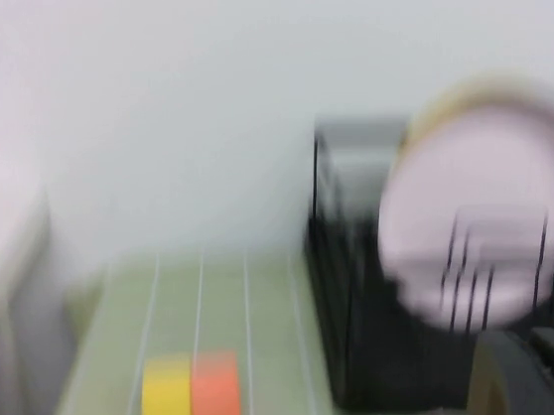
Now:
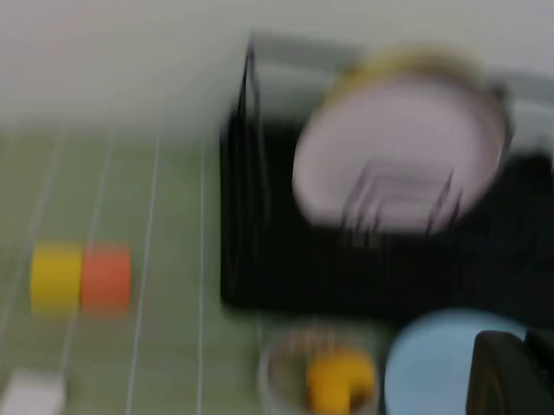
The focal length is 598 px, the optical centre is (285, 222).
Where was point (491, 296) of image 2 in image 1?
out of view
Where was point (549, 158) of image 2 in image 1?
out of view
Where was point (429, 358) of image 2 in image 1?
out of view
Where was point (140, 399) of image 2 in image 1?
out of view
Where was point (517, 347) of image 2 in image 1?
on the gripper
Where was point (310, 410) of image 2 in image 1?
out of view
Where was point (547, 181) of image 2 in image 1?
out of view
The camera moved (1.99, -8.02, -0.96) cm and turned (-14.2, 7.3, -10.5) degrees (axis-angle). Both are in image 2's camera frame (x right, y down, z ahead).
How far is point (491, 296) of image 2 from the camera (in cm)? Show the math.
Same point in image 1: out of view, so can't triangulate
Depth by eye ≈ 60.1 cm
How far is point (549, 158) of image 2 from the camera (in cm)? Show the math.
Same point in image 1: out of view, so can't triangulate
Depth by eye ≈ 77.3 cm
